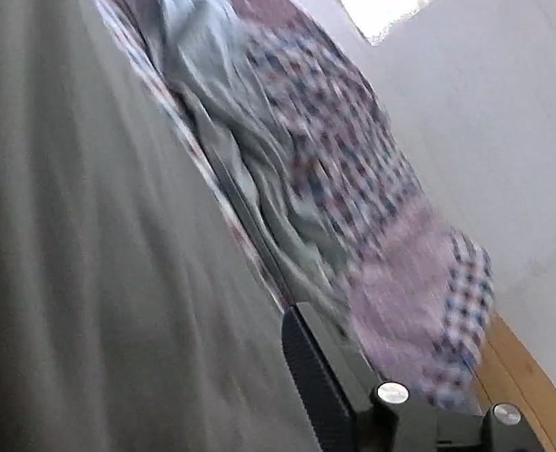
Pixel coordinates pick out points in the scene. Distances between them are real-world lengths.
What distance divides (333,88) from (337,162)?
0.183 m

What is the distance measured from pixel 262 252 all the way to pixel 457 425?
37.7cm

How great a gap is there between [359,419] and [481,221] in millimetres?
1640

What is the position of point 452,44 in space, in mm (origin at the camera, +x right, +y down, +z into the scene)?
(676, -631, 1356)

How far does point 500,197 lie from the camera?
4.897 feet

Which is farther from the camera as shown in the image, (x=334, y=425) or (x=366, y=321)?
(x=366, y=321)

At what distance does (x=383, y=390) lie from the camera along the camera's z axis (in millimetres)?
84

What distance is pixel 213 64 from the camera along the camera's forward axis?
0.698m

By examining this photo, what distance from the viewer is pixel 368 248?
0.929 metres

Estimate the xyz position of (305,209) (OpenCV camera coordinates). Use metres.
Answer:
(0.048, -0.028, 0.724)

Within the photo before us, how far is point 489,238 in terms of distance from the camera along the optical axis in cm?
153.6

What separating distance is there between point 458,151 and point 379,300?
0.850m

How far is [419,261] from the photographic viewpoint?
972 millimetres

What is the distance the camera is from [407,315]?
33.73 inches

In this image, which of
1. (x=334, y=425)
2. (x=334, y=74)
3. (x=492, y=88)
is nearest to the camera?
(x=334, y=425)

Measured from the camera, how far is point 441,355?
2.694 feet

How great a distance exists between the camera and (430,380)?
82.4 centimetres

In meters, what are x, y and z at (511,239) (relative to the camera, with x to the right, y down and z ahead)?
(0.967, 0.067, 1.534)

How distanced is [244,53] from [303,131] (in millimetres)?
199

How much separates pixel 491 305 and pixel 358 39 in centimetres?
96.4

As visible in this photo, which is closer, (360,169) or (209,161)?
(209,161)

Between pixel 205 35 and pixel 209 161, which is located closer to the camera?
pixel 209 161

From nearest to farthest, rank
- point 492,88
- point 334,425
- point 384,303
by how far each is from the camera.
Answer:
point 334,425, point 384,303, point 492,88
